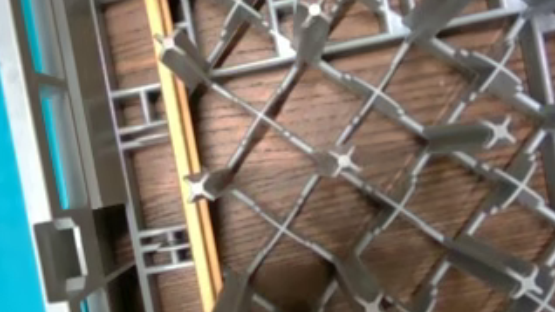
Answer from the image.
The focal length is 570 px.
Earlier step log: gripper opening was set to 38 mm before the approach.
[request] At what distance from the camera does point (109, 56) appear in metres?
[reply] 0.299 m.
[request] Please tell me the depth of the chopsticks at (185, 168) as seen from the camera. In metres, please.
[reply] 0.276 m.
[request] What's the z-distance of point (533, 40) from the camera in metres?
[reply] 0.295 m.
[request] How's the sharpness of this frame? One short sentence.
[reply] The image is a bit soft and blurry.
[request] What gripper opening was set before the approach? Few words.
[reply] 38 mm
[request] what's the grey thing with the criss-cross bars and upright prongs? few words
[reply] A grey plastic rack
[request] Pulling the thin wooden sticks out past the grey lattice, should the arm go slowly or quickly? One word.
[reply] Slowly
